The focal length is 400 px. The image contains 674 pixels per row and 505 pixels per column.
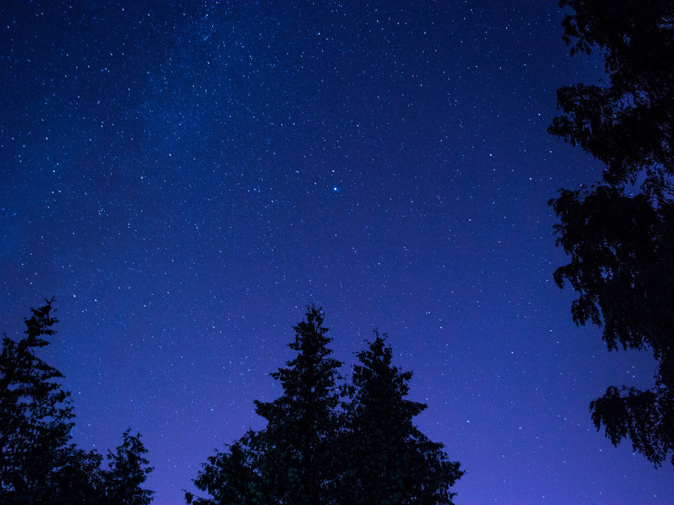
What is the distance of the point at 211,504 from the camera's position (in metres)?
16.0

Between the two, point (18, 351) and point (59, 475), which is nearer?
point (18, 351)

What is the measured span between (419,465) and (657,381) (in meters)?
9.46

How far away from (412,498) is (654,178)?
14.5 m

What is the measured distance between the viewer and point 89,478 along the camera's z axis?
24.1 meters

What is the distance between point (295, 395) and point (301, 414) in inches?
33.1

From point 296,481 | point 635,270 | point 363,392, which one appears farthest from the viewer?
point 363,392

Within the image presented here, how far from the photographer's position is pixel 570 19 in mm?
13406

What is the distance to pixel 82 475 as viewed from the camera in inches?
930

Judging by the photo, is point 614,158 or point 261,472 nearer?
point 614,158

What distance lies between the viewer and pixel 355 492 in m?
15.6

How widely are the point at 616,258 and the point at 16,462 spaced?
21.7 m

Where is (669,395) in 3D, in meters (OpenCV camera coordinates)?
(9.09, 3.93, 11.29)

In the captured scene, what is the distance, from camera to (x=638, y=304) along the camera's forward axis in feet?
32.6

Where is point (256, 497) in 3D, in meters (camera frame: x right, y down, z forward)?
(-3.12, 9.38, 15.07)

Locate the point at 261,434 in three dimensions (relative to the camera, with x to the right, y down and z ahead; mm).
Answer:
(-3169, 7546, 16311)

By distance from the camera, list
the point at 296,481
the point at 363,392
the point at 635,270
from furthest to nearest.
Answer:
1. the point at 363,392
2. the point at 296,481
3. the point at 635,270

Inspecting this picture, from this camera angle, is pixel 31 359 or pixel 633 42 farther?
pixel 31 359

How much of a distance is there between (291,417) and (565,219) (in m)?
12.2

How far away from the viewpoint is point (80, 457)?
2384 cm

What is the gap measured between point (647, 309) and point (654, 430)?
172 inches

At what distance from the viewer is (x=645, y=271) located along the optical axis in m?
9.94

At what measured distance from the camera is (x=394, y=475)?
16.0 metres
